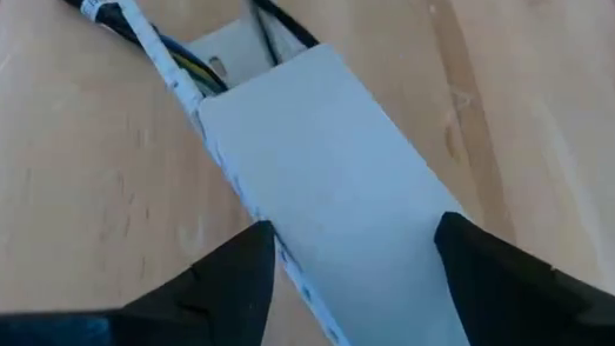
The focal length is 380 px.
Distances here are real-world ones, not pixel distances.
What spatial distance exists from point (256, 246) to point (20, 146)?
13.7cm

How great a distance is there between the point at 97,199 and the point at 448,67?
0.539 feet

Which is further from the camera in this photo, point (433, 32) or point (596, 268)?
point (433, 32)

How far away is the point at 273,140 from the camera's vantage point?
0.359 feet

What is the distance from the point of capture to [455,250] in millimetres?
95

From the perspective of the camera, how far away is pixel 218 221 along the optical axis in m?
0.153

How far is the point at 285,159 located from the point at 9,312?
0.117 metres

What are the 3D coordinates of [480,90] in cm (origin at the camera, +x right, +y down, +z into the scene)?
(8.2, -3.9, 17.5)

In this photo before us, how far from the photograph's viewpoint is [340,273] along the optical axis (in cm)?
9.7

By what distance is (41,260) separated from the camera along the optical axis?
148 mm

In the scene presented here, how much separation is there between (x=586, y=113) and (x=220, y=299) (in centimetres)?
18.7

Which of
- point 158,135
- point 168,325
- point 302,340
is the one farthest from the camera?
point 158,135

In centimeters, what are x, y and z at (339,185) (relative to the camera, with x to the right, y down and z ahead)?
(0.9, 0.3, 10.5)

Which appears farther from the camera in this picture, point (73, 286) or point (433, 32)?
point (433, 32)

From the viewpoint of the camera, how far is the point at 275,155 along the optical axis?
0.354 feet

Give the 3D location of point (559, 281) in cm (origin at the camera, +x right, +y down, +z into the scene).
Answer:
(4.6, 2.0, 6.6)

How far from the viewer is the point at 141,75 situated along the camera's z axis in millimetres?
176

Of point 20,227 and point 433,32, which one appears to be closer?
point 20,227

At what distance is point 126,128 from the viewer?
0.548 ft

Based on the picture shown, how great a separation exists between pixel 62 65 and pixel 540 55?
226 millimetres

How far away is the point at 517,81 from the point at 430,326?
5.40 inches

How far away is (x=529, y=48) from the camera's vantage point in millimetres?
184

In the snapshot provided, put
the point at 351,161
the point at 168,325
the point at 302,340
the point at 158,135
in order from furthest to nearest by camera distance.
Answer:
the point at 158,135 → the point at 302,340 → the point at 351,161 → the point at 168,325
